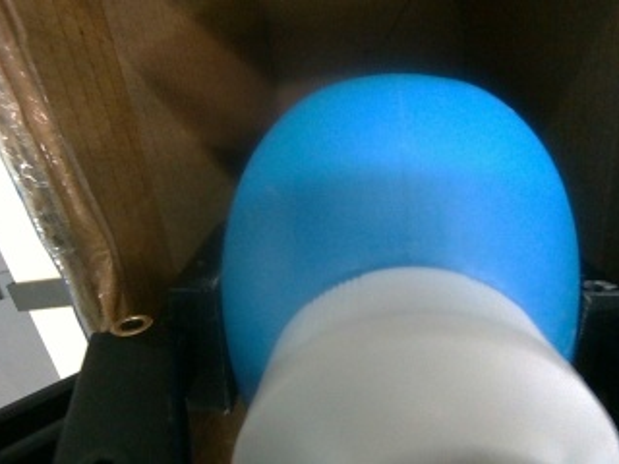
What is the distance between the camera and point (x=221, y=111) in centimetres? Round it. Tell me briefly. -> Estimated at 13 cm.
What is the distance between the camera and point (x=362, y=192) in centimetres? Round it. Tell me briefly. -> Estimated at 7 cm.
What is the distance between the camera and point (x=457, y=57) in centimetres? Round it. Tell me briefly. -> Estimated at 19 cm.
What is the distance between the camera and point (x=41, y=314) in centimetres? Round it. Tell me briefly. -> Estimated at 30 cm.
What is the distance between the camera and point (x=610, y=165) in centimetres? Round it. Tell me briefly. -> Estimated at 8 cm.
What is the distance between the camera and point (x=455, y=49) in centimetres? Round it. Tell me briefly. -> Estimated at 19 cm.
